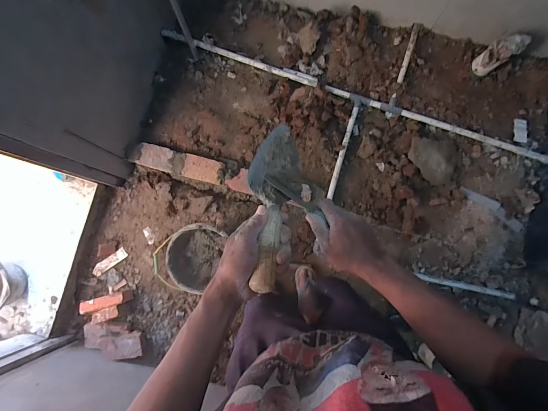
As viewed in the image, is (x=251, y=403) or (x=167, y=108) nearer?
(x=251, y=403)

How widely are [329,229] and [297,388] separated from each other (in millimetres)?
246

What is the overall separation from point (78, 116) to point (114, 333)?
912mm

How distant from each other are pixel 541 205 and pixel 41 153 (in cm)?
194.8

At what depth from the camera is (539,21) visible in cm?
124.0

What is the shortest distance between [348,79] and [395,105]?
257 millimetres

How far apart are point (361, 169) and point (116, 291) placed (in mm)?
1286

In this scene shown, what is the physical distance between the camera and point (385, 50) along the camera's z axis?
58.14 inches

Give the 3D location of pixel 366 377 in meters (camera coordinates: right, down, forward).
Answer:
(0.075, 0.139, 0.246)

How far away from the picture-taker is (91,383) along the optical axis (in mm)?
1167

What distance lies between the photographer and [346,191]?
141.3 centimetres

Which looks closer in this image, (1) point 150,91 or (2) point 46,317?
(2) point 46,317

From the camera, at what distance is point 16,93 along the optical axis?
2.963ft

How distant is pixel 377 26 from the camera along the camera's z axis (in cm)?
148.3

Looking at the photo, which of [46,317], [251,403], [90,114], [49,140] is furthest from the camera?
[46,317]

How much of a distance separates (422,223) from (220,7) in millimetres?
1393

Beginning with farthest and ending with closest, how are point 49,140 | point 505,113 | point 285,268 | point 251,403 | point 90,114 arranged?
point 505,113, point 90,114, point 49,140, point 285,268, point 251,403

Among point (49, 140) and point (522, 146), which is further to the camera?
point (522, 146)

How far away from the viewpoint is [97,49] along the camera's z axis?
1.095 m

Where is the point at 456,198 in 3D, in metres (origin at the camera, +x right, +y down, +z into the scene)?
(0.844, -0.033, 1.402)

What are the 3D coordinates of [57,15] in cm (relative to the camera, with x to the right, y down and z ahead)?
(-65.9, -58.0, 92.4)

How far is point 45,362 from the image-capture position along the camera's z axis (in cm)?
116.5

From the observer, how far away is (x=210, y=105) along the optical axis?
1484 mm
